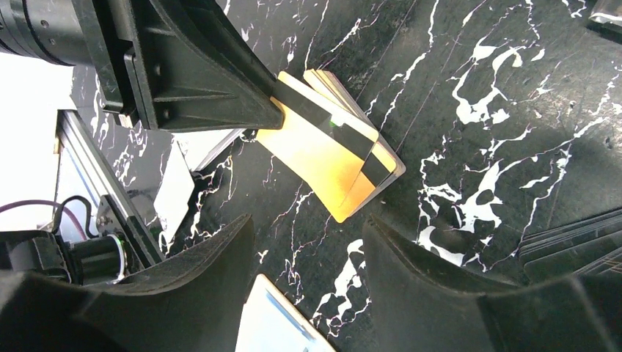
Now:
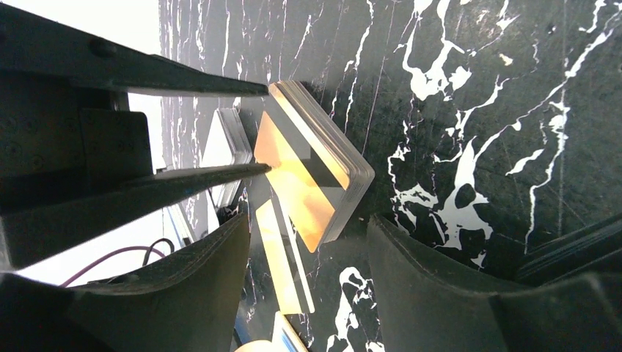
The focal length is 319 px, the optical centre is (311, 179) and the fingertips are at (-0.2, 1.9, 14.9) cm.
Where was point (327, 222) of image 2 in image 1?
[361, 201]
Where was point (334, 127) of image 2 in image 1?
[371, 124]
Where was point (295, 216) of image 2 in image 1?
[324, 194]
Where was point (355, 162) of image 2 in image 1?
[394, 159]
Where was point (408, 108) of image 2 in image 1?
[449, 127]
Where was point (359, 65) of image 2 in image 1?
[408, 80]
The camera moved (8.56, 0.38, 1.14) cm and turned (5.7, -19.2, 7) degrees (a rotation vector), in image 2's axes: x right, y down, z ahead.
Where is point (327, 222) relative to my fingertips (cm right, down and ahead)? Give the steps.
Match in image 1: (361, 201)
Lens distortion: small
Without the rotation = (361, 201) rotated by (-5.7, 19.2, -7) degrees = (487, 224)
Disparity in x = 487 - 327 = 160 px
Pixels from centre = 487 - 311 = 176 px
Depth = (focal length * move right - pixels from centre * move ahead) / disparity = (319 * 8.56 - 176 * 1.14) / 160 = (2730.64 - 200.64) / 160 = 2530 / 160 = 15.8 cm
Right of the camera = (x - centre x) * depth / focal length = (327 - 311) * 15.8 / 319 = 0.8 cm
Down from the camera = (y - centre y) * depth / focal length = (222 - 179) * 15.8 / 319 = 2.1 cm
Offset = (right, down, depth) - fingertips = (0.8, 2.1, 15.8) - (-0.2, 1.9, 14.9) = (1.0, 0.2, 0.9) cm
Between the fingers? yes
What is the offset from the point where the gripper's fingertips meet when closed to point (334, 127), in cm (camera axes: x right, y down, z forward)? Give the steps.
Match in image 1: (371, 124)
Lens distortion: small
Without the rotation = (371, 124) rotated by (-5.7, 19.2, -7) degrees = (486, 137)
Disparity in x = 486 - 334 = 152 px
Pixels from centre = 486 - 311 = 175 px
Depth = (focal length * move right - pixels from centre * move ahead) / disparity = (319 * 8.56 - 175 * 1.14) / 152 = (2730.64 - 199.5) / 152 = 2531.14 / 152 = 16.7 cm
Right of the camera = (x - centre x) * depth / focal length = (334 - 311) * 16.7 / 319 = 1.2 cm
Down from the camera = (y - centre y) * depth / focal length = (127 - 179) * 16.7 / 319 = -2.7 cm
Offset = (right, down, depth) - fingertips = (1.2, -2.7, 16.7) - (-0.2, 1.9, 14.9) = (1.4, -4.6, 1.8) cm
Between the fingers? no
